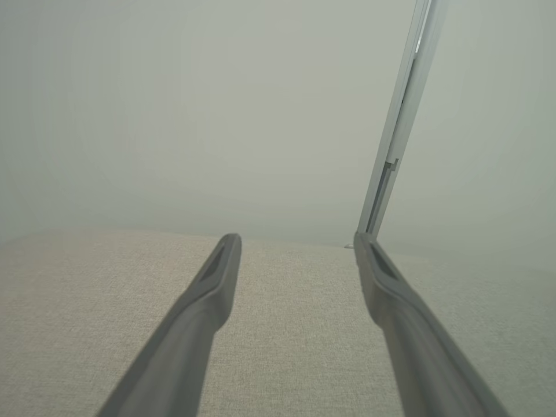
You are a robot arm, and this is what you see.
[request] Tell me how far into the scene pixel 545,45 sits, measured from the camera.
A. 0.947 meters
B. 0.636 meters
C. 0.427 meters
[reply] B
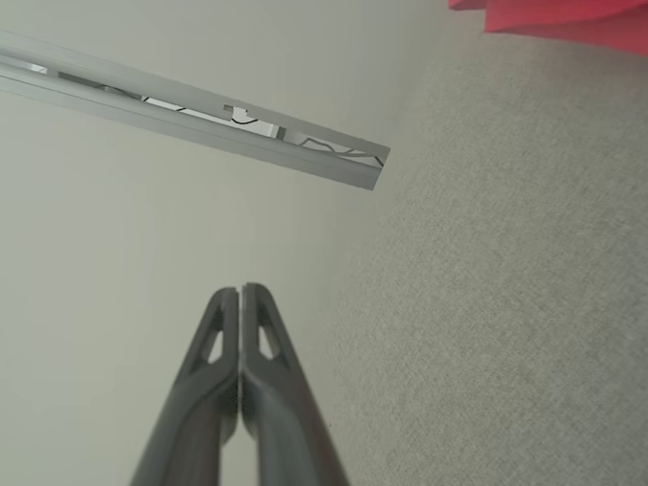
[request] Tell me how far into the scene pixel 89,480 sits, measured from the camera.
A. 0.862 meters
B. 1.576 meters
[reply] A
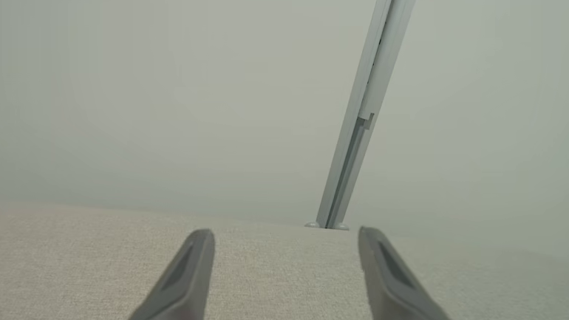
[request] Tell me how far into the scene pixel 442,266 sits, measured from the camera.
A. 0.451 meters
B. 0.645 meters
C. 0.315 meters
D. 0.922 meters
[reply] A
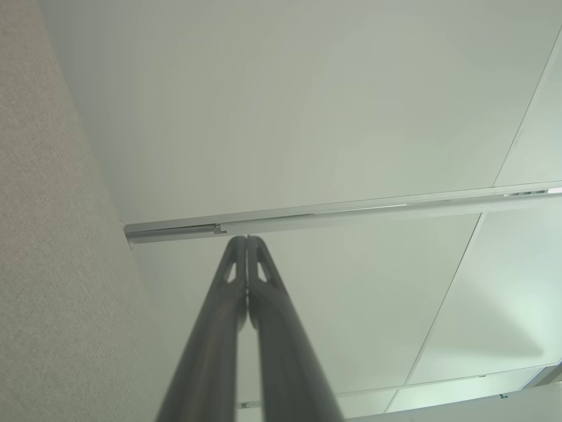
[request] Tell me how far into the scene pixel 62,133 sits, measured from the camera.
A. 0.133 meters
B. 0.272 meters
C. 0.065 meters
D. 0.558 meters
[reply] B
